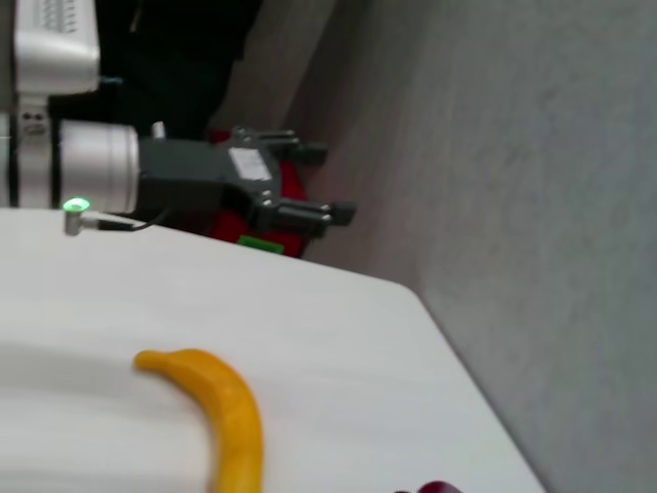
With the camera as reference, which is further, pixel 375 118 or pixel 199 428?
pixel 375 118

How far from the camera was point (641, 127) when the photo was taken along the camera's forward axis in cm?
64.3

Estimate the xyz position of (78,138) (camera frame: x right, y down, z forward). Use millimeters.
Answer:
(-135, -58, 331)

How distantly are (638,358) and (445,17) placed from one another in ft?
2.11

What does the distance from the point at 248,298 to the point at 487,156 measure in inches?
15.33

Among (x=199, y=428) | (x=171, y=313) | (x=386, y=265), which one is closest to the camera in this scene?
(x=199, y=428)

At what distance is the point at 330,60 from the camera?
1.43 metres

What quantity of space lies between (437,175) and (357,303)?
0.912ft

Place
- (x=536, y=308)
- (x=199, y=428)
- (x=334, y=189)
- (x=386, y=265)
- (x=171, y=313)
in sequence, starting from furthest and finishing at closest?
(x=334, y=189) > (x=386, y=265) > (x=536, y=308) > (x=171, y=313) > (x=199, y=428)

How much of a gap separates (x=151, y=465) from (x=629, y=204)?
1.680ft

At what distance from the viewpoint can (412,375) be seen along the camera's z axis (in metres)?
0.70

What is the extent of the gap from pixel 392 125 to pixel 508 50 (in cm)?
29.1

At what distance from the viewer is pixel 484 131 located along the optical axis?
2.837 ft

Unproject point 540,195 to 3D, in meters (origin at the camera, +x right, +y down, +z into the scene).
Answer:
(0.246, -0.062, 0.748)

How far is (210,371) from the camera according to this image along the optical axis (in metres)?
0.52

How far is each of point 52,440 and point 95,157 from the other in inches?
8.58

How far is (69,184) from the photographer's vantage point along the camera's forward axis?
330 mm

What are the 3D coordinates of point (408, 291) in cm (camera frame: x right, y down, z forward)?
(10.3, 6.1, 87.4)

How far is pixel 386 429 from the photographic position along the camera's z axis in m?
0.60

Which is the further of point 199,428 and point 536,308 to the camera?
point 536,308

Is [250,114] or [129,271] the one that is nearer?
[129,271]

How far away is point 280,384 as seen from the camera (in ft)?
1.93

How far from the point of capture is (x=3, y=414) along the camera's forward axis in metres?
0.43
